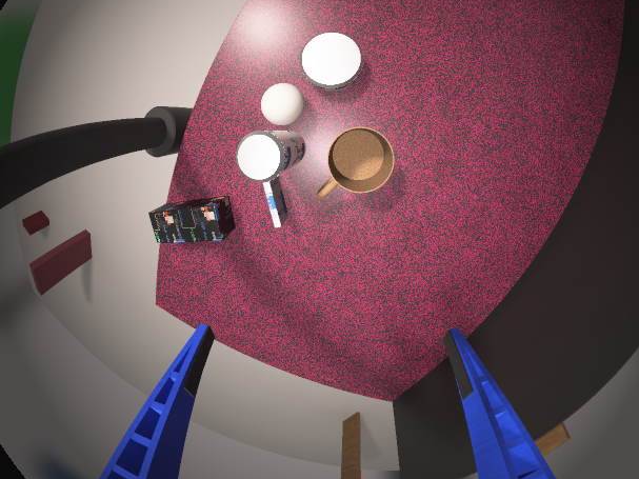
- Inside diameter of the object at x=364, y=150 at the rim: 7.7 cm
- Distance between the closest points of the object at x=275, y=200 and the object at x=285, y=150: 1.9 cm
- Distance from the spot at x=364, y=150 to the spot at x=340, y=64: 12.7 cm
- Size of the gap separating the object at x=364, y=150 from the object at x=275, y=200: 5.9 cm
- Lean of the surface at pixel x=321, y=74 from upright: 90°
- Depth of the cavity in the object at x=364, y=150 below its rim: 6.9 cm
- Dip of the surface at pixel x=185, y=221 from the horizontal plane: 0°
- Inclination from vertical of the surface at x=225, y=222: 0°
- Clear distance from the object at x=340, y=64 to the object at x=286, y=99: 1.8 cm
